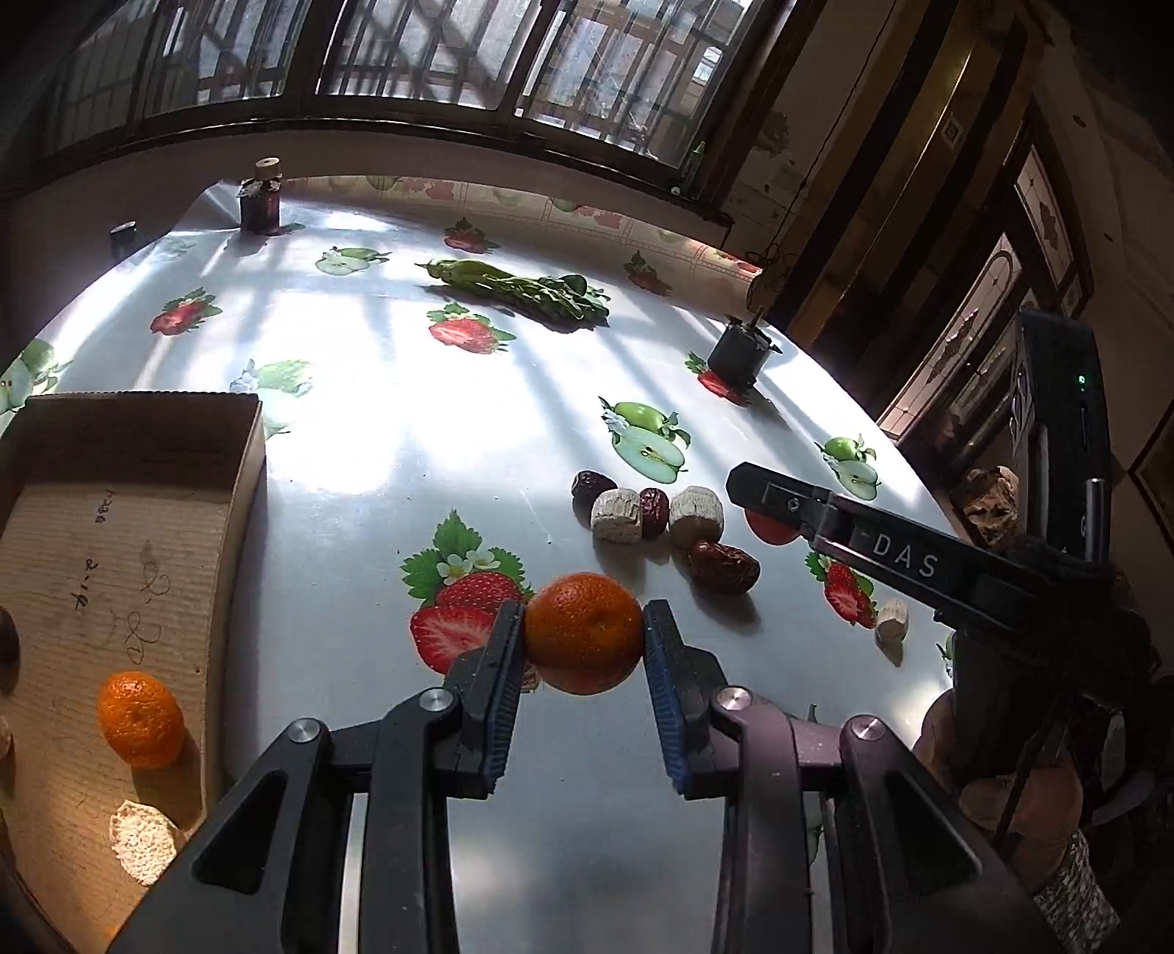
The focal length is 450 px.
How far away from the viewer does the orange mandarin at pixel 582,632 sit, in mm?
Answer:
106 mm from the camera.
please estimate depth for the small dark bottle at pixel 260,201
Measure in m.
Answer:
Close to 0.359 m.
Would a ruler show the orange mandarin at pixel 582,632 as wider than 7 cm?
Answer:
no
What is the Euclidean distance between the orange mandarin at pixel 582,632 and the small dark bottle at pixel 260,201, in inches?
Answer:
24.4 in
